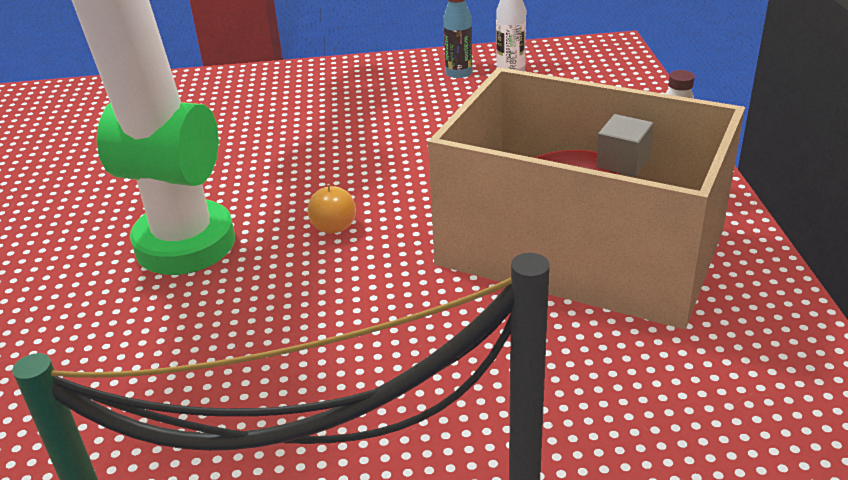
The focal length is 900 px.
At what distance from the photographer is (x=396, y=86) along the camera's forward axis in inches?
58.02

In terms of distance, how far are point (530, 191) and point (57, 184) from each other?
0.710 meters

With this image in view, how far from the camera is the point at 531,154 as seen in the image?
1160 millimetres

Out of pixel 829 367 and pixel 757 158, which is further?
pixel 757 158

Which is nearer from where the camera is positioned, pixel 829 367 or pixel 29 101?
pixel 829 367

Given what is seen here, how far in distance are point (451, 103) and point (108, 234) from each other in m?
0.559

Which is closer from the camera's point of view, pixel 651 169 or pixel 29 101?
pixel 651 169

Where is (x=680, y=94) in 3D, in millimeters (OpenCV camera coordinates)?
(312, -177, 1088)

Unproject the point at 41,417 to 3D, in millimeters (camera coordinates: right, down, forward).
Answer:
(-271, 126, 634)

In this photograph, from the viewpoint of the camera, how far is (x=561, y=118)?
1111mm

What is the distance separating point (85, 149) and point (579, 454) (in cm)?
90.1

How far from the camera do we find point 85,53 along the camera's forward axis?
11.614 feet

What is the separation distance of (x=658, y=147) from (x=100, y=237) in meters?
0.713

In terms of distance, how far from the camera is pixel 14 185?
4.185 ft

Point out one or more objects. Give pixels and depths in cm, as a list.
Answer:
- block (624, 145): 100.2 cm

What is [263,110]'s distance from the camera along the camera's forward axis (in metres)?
1.427

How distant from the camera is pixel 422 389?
91.0 cm

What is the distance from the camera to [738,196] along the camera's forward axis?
3.821 ft
